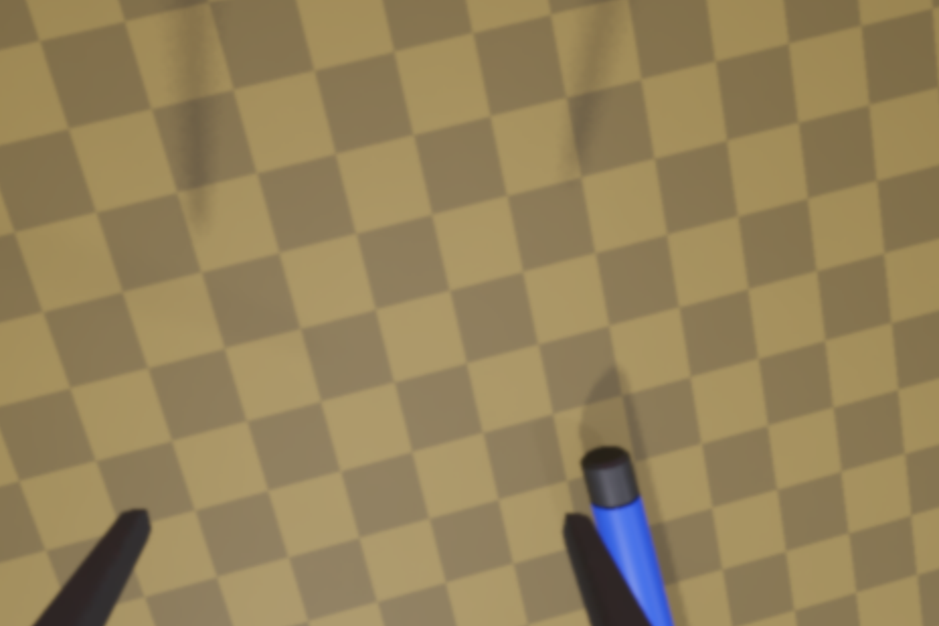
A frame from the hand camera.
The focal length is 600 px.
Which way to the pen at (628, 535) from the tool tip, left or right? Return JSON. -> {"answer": "right"}
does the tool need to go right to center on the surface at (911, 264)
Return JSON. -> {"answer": true}
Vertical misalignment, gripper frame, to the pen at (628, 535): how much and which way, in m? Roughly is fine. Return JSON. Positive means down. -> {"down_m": 0.02}
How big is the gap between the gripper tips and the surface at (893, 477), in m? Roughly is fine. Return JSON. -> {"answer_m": 0.13}
